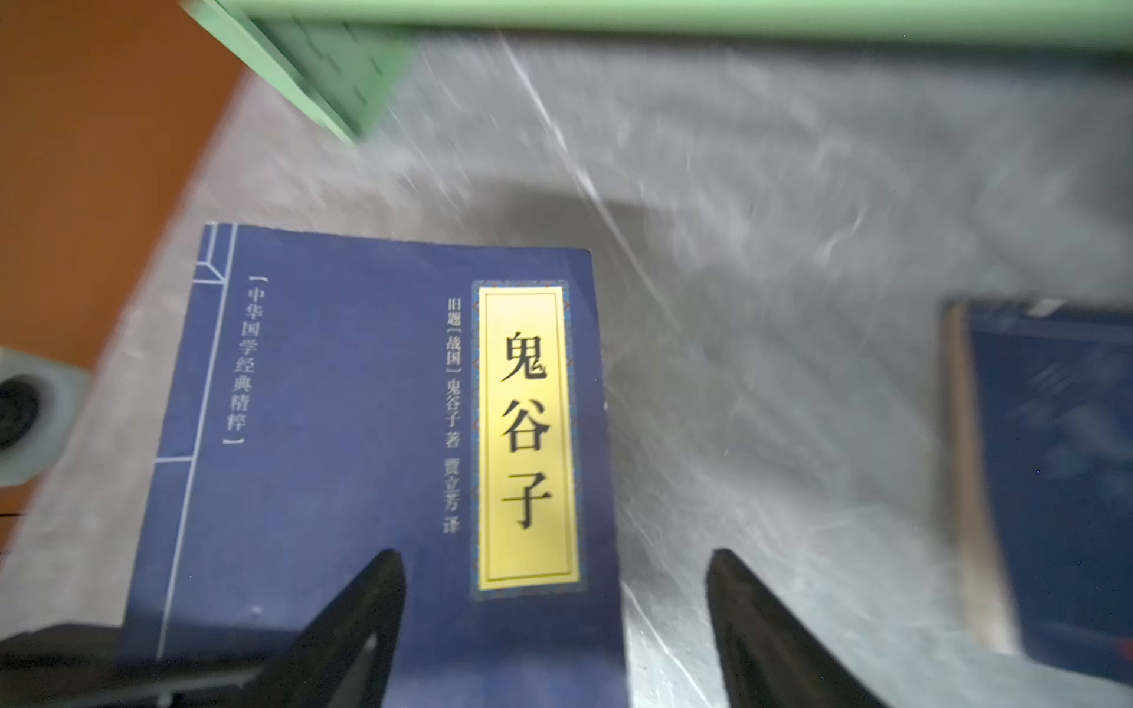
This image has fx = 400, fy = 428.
Input: Scanning the photo from top to bottom, which of the blue book at pixel (387, 411) or the yellow label at pixel (529, 522) would you reach first?
Output: the blue book
Input: In a NumPy image array indexed as img[row, col] with row 0 at the top, is the row index of the blue book at pixel (387, 411) smaller than that of the yellow label at pixel (529, 522)?
Output: yes
